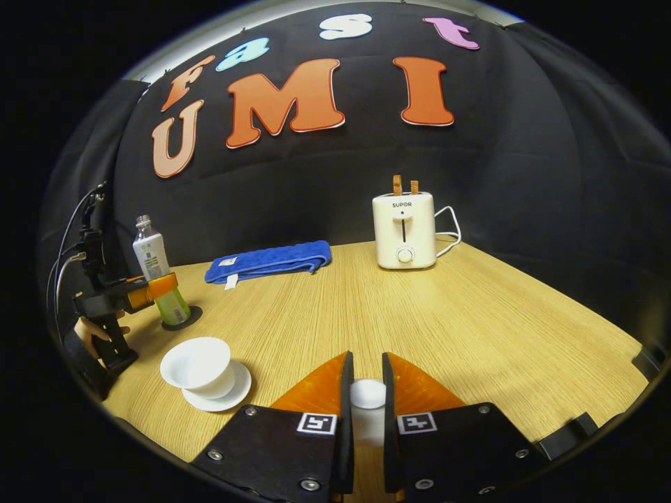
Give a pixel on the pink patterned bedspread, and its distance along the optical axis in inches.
no pink patterned bedspread in view

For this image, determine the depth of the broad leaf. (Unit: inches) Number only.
not visible

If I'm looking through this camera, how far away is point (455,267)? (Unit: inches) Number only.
15.9

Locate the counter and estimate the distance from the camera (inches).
(446,329), 9.0 inches

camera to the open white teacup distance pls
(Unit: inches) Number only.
5.7

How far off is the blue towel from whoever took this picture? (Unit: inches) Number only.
22.4

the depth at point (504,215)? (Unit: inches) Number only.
21.1

